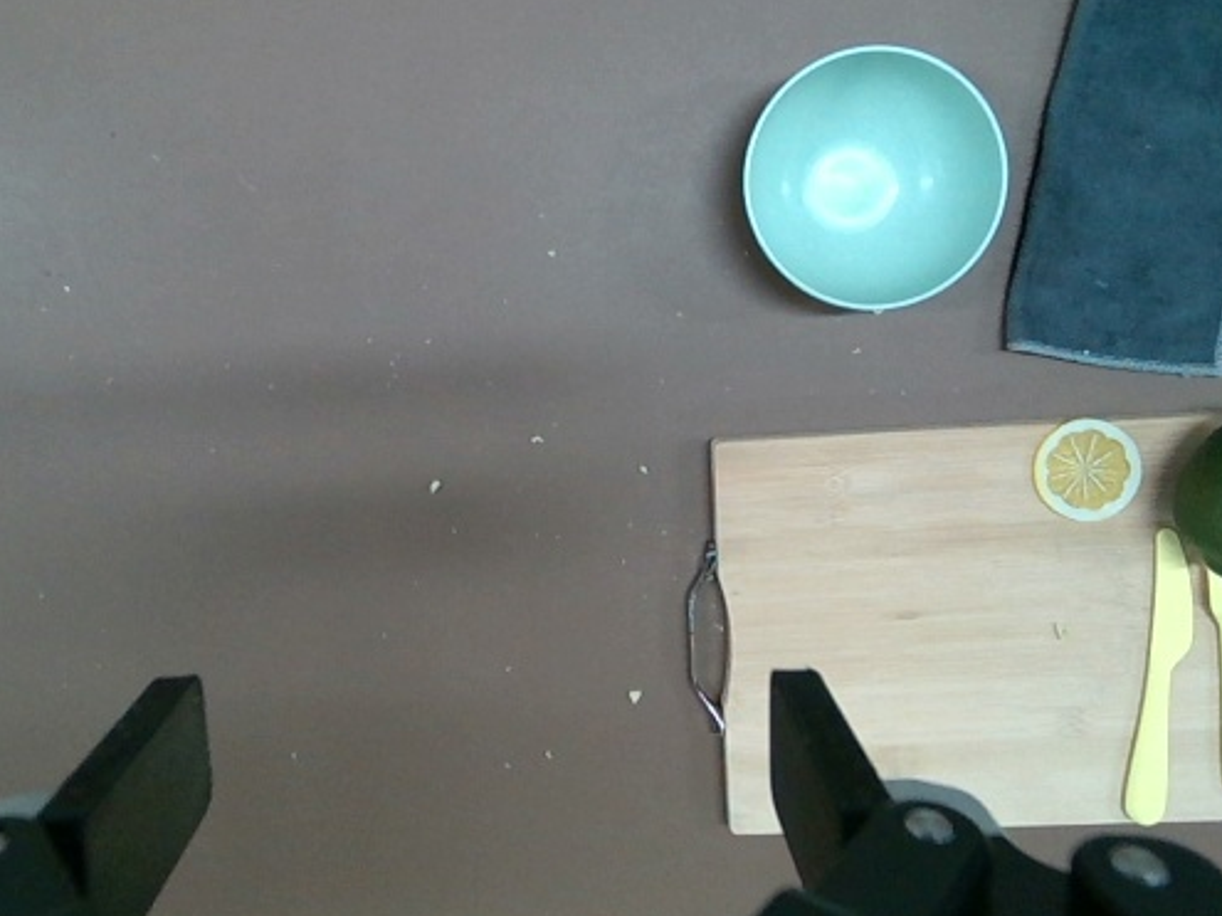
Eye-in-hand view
* **the lemon slice real width (mm):** 58
